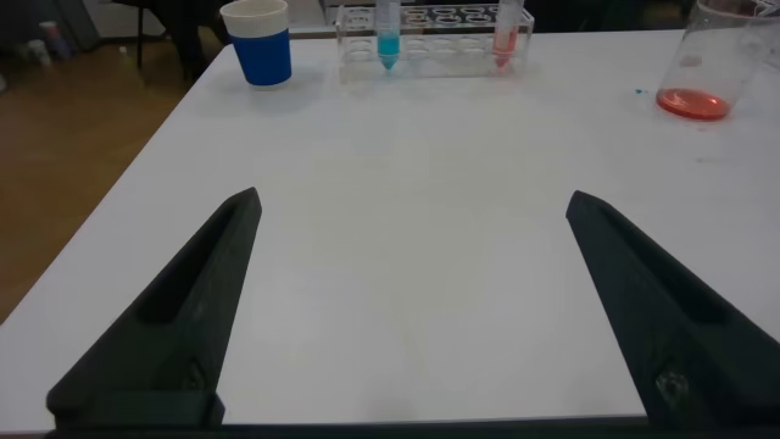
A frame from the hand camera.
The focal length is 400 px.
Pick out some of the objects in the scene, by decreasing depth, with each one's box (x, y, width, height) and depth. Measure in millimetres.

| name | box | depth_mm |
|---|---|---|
| clear test tube rack | [335, 4, 199, 79] | 511 |
| plastic centrifuge tube | [375, 0, 26, 71] | 489 |
| plastic centrifuge tube | [492, 0, 33, 68] | 467 |
| blue and white cup | [221, 0, 70, 85] | 440 |
| clear beaker | [657, 0, 123, 121] | 371 |

